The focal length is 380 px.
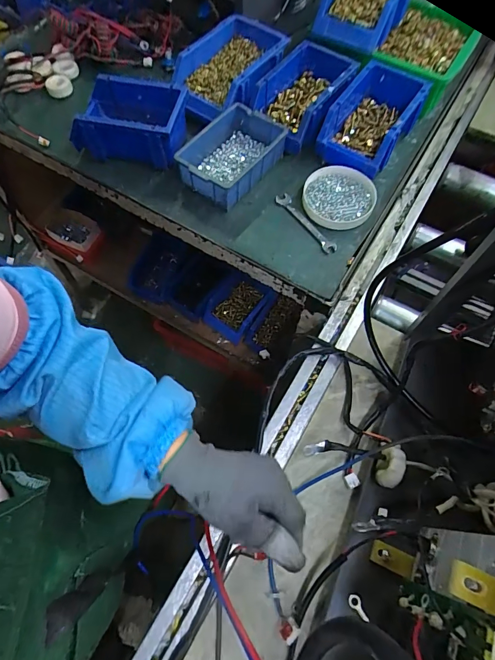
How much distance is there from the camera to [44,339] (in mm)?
308

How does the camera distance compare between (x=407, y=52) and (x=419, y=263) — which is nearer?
(x=407, y=52)

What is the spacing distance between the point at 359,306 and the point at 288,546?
0.322 meters

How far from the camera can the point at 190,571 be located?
394 mm

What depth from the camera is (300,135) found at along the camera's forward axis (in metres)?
0.592

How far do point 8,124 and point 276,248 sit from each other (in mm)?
466

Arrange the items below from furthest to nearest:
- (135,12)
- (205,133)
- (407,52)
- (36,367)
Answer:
1. (135,12)
2. (407,52)
3. (205,133)
4. (36,367)

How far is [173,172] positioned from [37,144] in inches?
8.37

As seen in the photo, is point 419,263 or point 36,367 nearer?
point 36,367

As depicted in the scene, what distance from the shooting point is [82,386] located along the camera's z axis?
31.9 cm

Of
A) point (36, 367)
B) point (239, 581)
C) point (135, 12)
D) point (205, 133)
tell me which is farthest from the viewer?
point (135, 12)

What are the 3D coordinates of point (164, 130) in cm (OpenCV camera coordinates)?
(-11.6, -28.1, 53.6)

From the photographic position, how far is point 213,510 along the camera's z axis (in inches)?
12.42

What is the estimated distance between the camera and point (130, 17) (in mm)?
721

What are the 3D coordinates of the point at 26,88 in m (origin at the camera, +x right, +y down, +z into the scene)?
(-0.370, -0.406, 0.640)

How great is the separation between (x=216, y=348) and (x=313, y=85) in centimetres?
56.8

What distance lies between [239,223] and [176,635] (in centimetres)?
49.7

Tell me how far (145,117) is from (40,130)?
167mm

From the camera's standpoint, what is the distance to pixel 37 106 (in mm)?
653

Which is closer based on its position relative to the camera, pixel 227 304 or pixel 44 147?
pixel 44 147

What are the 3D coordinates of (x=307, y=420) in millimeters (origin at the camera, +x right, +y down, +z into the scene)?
(72, 108, 459)

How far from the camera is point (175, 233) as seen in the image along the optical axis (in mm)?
574

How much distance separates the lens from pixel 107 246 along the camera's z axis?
102.2 cm
